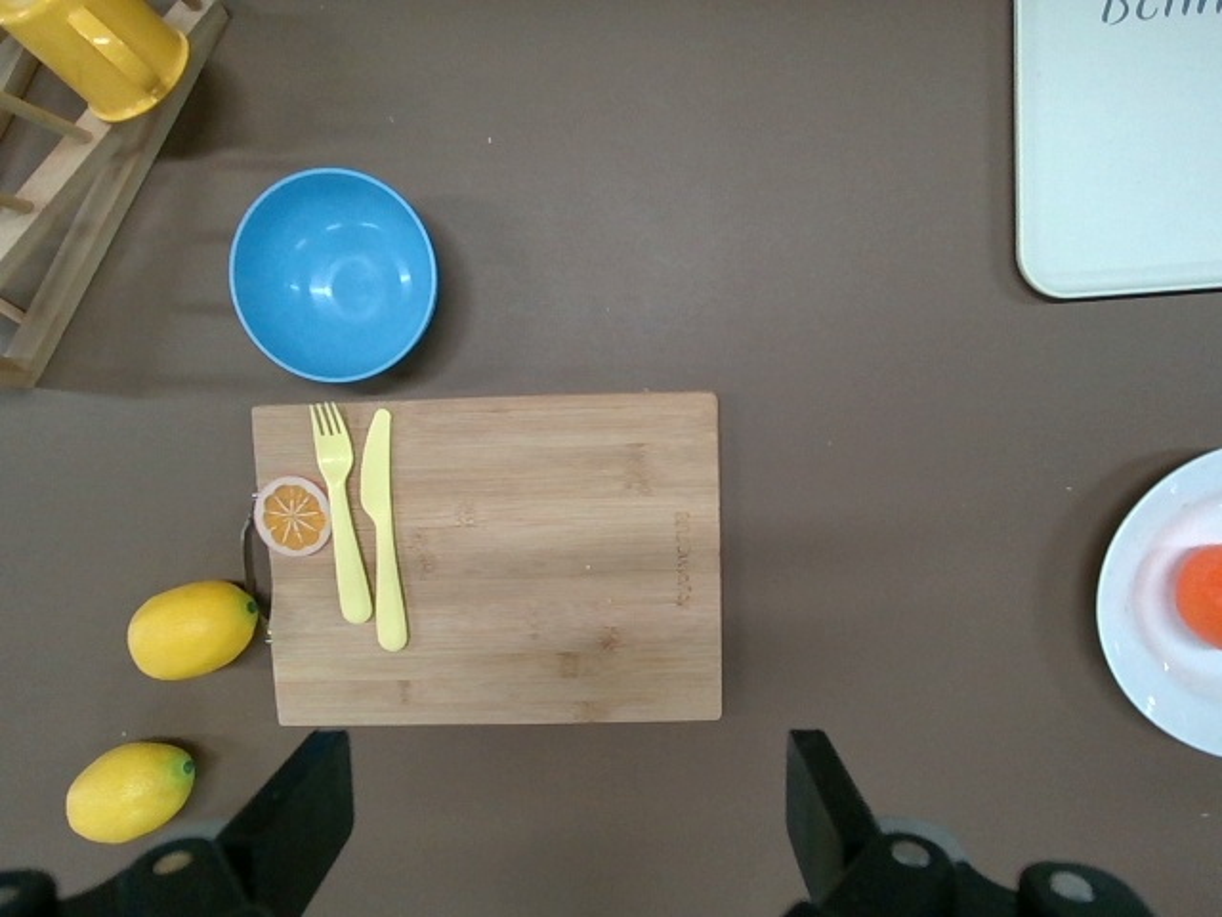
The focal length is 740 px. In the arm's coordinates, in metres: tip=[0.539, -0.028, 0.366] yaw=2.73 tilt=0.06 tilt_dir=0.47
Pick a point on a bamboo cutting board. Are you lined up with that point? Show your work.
Bamboo cutting board: pixel (558, 516)
Going straight down, the gripper lands at: (623, 484)
Offset right in the image: about -0.046 m
Offset up in the image: about -0.022 m
Image right, in the arm's axes = (cos(yaw), sin(yaw)) = (cos(2.73), sin(2.73)) = (-0.916, 0.400)
Image up, in the arm's axes = (-sin(yaw), cos(yaw)) = (-0.400, -0.916)
Move = offset right * image right + offset up * image up = -0.046 * (-0.916, 0.400) + (-0.022) * (-0.400, -0.916) = (0.051, 0.002) m
Target = tip + move = (0.539, -0.028) + (0.051, 0.002) = (0.590, -0.026) m
Length of the move = sqrt(0.051^2 + 0.002^2) = 0.051 m
Lined up (within 0.02 m)? 0.051 >= 0.02, so no
